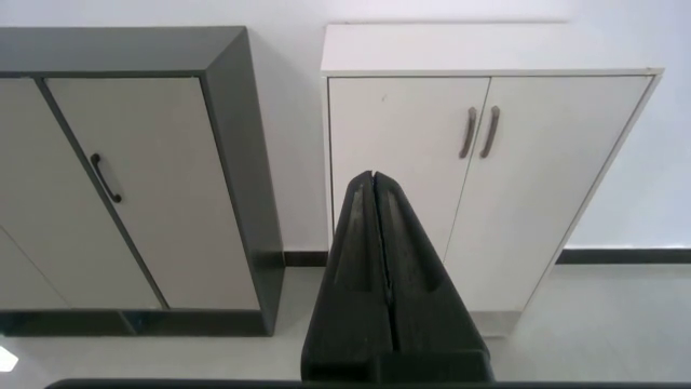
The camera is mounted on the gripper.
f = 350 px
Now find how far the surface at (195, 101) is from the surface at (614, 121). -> 72.3 centimetres
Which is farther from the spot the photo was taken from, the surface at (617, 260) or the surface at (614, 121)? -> the surface at (617, 260)
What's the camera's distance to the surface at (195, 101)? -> 60.8 centimetres
